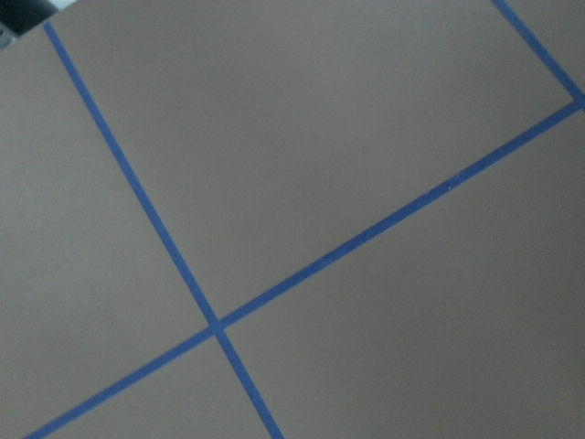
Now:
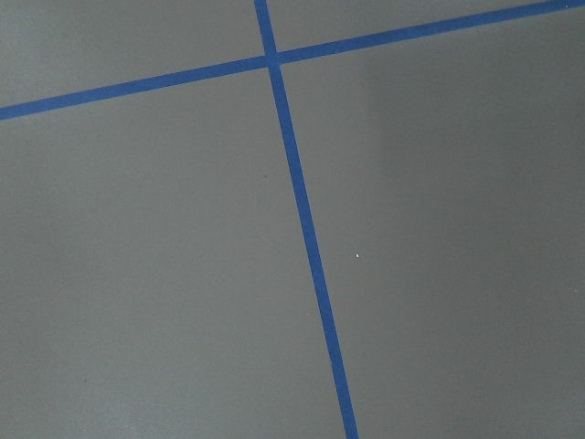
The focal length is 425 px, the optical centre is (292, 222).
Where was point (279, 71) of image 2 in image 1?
[225, 335]
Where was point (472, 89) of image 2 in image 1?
[393, 292]
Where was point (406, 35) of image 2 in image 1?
[319, 266]
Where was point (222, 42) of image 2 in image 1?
[172, 327]
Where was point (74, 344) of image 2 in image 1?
out of view
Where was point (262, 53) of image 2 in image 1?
[206, 325]
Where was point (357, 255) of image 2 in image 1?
out of view
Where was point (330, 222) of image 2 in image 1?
out of view
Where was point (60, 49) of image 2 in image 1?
[52, 378]
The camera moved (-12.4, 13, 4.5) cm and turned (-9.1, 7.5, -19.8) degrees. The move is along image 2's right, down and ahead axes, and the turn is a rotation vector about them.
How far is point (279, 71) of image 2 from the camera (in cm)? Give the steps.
Same point in image 1: (225, 335)
Lens distortion: small
Corrected for the turn = (225, 335) rotated by (9.1, -7.5, 19.8) degrees = (146, 230)
Disparity in y = 230 - 71 = 159 px
Pixels from centre = 230 - 222 = 8 px
Depth = (focal length · move down - pixels from centre · move ahead) / disparity = (425 · 13 - 8 · 4.5) / 159 = (5525 - 36) / 159 = 5489 / 159 = 34.5 cm
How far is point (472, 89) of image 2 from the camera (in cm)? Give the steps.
Same point in image 1: (393, 292)
Lens distortion: small
Corrected for the turn = (393, 292) rotated by (9.1, -7.5, 19.8) degrees = (318, 244)
Disparity in y = 244 - 89 = 155 px
Pixels from centre = 244 - 222 = 22 px
Depth = (focal length · move down - pixels from centre · move ahead) / disparity = (425 · 13 - 22 · 4.5) / 155 = (5525 - 99) / 155 = 5426 / 155 = 35.0 cm
